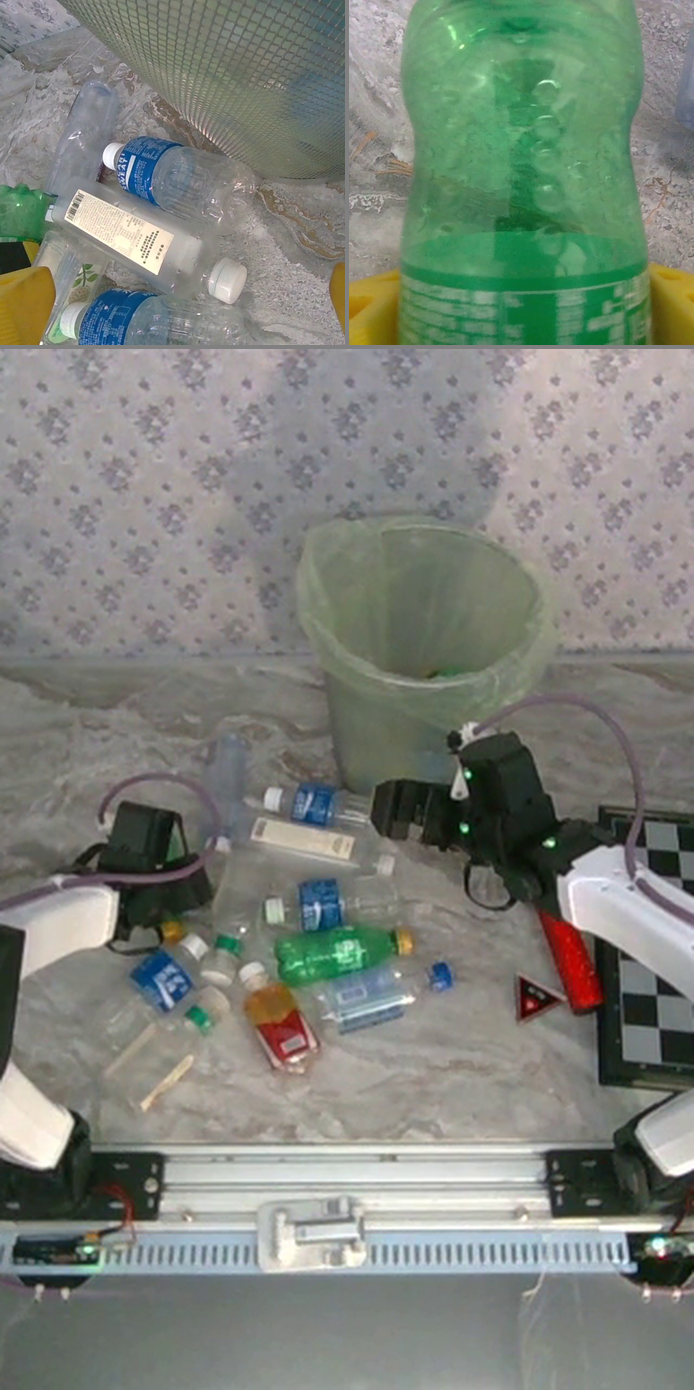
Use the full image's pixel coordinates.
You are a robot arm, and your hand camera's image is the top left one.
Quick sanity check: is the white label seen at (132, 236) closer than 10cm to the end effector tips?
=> No
